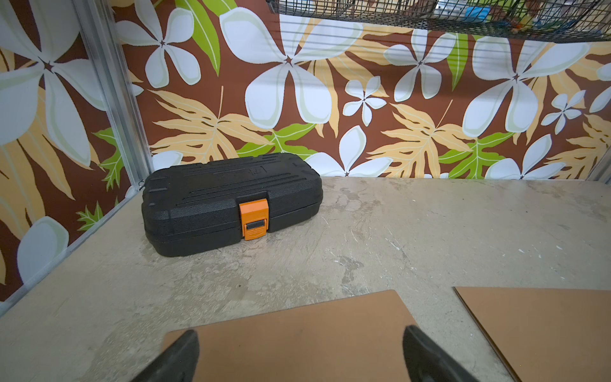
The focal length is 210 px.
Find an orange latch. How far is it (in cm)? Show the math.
Position in the image: (254, 218)
Edges: (253, 201), (257, 238)
Span in the image = √((257 − 253)² + (238 − 201)²) = 37 px
True span ≈ 5.2 cm
Depth = focal length × true span / span in the image = 210 × 5.2 / 37 = 29.5 cm
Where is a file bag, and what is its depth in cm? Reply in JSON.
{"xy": [230, 198], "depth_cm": 26.9}
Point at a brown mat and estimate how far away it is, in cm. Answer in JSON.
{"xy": [291, 310], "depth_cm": 22.1}
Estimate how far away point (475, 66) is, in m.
0.456
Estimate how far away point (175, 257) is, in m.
0.270
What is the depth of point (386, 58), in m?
0.434
